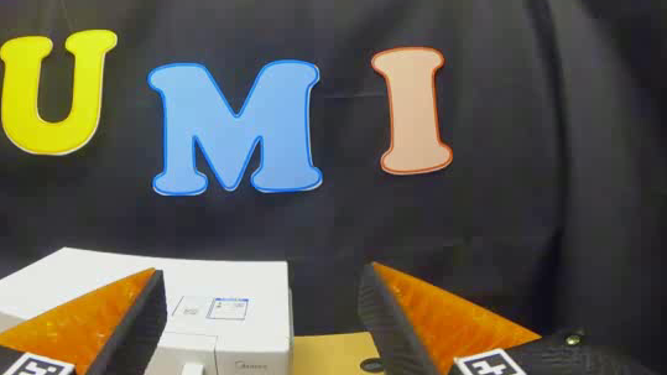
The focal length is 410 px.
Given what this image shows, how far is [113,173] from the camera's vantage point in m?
0.733

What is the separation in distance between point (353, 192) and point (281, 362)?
18.84 inches

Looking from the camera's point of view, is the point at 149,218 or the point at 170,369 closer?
the point at 170,369

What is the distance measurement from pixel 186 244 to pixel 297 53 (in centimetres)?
48.9

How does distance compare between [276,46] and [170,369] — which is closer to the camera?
[170,369]

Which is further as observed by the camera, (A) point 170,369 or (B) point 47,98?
(B) point 47,98

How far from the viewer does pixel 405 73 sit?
774 mm

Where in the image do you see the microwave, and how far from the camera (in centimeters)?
(193, 358), 35.8 centimeters

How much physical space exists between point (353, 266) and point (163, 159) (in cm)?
44.9

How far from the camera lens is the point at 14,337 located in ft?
0.269

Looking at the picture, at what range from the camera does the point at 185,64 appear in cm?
72.2

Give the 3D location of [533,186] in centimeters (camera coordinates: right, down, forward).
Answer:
(42.2, 1.6, 78.4)

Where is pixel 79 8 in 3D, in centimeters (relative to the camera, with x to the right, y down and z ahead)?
(-55.7, -44.0, 68.2)

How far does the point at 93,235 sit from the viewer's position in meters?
0.744

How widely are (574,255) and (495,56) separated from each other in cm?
49.8

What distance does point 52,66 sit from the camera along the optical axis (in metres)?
0.687

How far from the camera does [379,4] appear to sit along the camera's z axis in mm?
758

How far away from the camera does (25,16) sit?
66.1 cm
